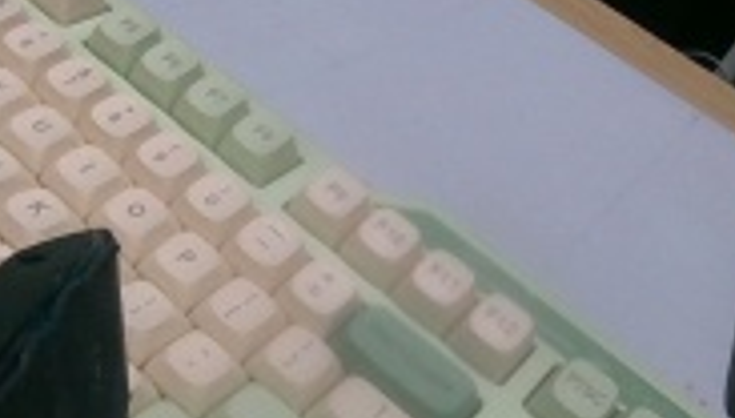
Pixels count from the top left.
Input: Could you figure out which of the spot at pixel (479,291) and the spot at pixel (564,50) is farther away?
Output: spot at pixel (564,50)
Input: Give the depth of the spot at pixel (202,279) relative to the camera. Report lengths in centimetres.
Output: 21.1
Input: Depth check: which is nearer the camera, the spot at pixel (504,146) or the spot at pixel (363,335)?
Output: spot at pixel (363,335)
